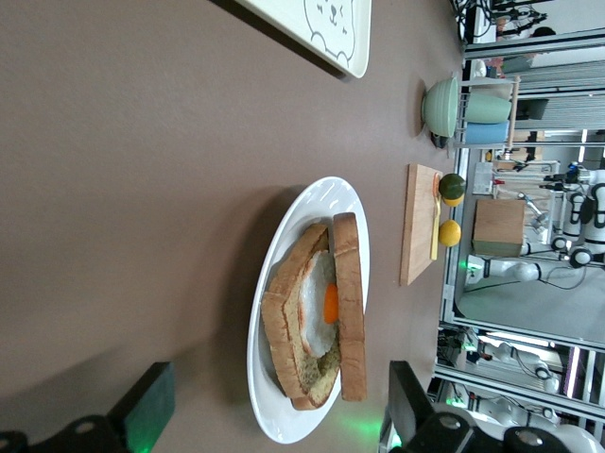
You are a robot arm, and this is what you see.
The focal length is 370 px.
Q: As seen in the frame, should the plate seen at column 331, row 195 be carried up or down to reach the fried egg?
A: Down.
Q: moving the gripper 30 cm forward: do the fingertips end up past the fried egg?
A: Yep.
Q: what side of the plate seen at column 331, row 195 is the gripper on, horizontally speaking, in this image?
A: Left.
